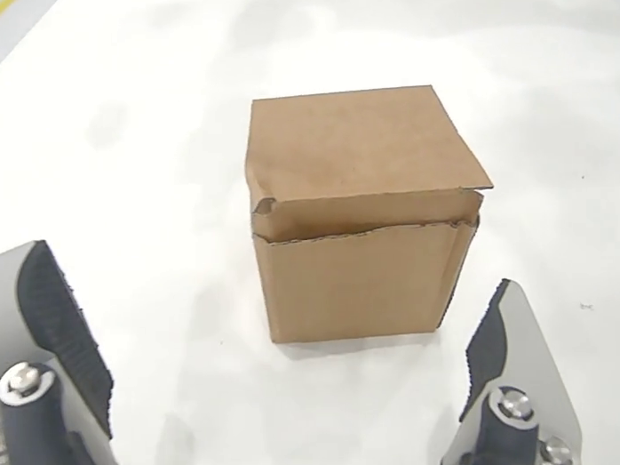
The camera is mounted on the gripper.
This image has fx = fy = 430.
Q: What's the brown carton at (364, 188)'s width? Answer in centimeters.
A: It measures about 7.7 centimeters.
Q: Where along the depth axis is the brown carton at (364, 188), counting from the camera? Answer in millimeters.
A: The depth is 139 millimeters.
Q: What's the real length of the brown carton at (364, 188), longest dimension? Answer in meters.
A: Somewhere around 0.109 meters.
